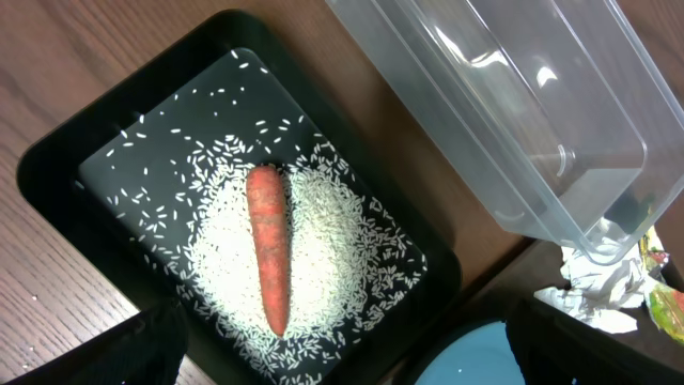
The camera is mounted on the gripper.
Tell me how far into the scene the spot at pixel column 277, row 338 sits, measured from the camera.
I'd estimate 27.8 centimetres.
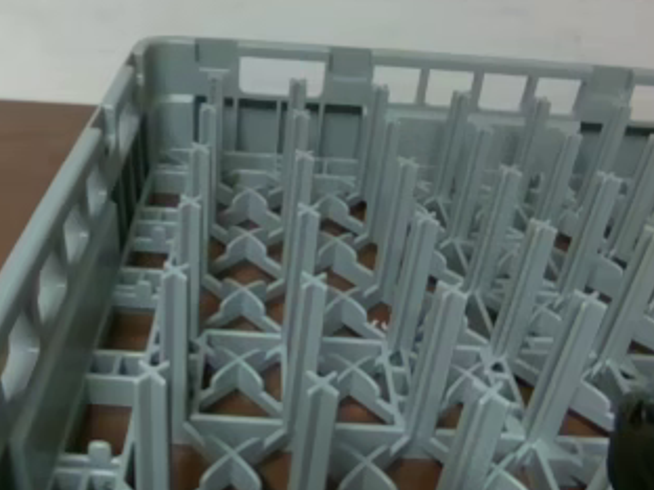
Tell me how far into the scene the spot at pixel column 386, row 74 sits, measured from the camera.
I'd estimate 52.0 centimetres.
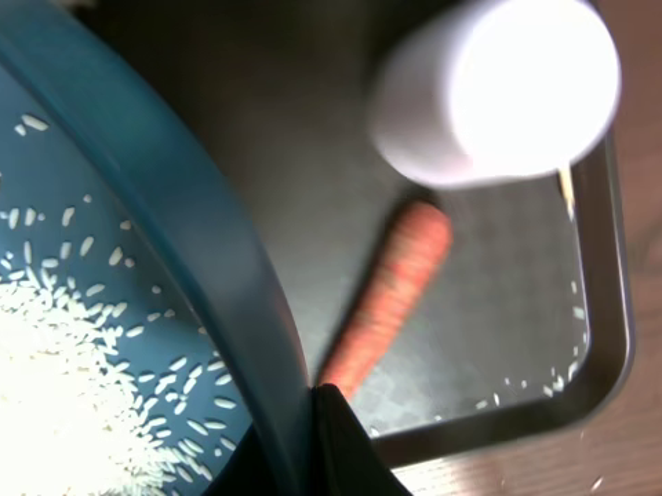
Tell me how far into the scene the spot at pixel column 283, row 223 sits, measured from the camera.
I'd estimate 22.8 centimetres.
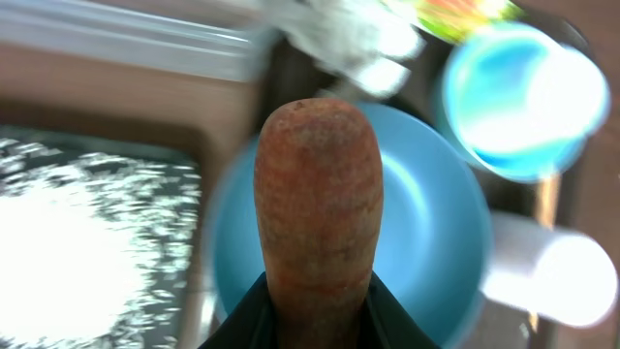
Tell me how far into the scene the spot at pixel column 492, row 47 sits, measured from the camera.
I'd estimate 25.3 centimetres.
